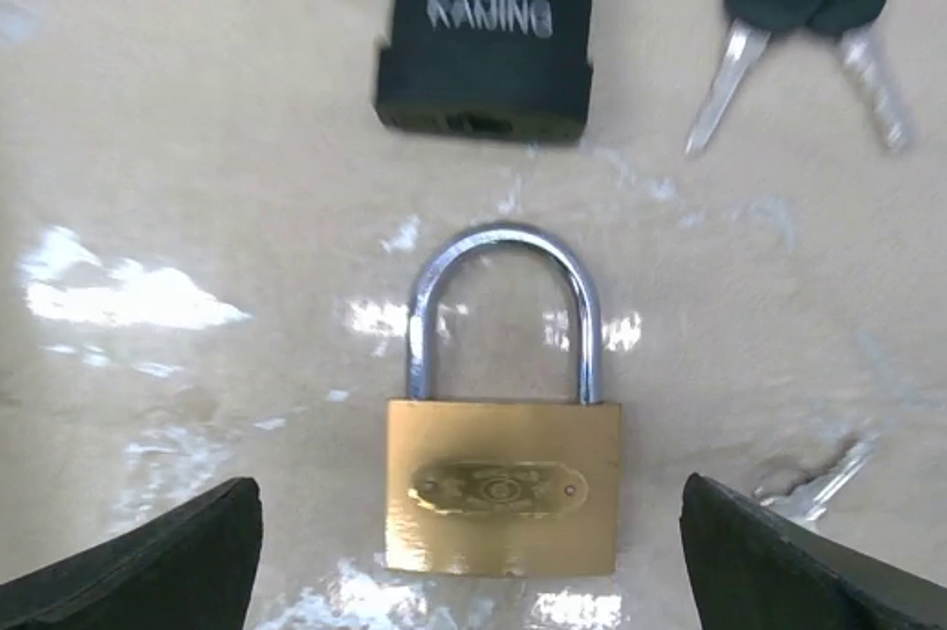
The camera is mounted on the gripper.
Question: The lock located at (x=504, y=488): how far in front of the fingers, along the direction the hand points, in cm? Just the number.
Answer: 3.1

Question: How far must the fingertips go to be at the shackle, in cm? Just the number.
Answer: 8.8

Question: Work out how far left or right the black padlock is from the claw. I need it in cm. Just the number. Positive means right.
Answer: 0.3

